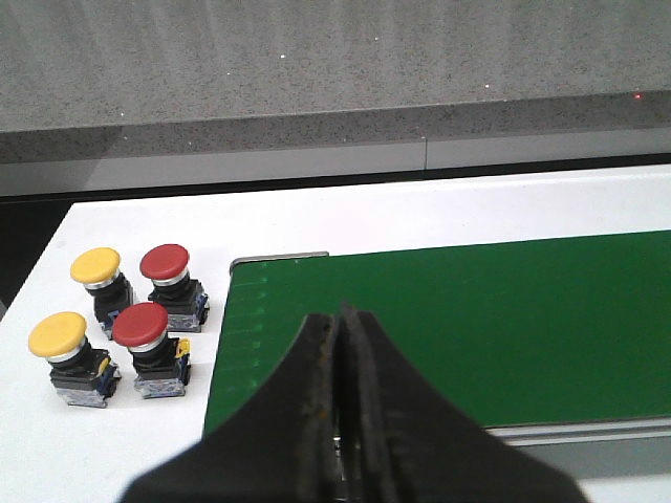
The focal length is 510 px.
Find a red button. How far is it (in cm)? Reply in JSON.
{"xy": [166, 261], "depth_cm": 40.7}
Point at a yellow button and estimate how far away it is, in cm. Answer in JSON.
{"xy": [59, 332], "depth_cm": 35.7}
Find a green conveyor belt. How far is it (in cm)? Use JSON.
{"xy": [546, 330], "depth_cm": 33.7}
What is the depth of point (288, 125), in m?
0.55
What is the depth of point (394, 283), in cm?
38.0
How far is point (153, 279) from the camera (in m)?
0.40
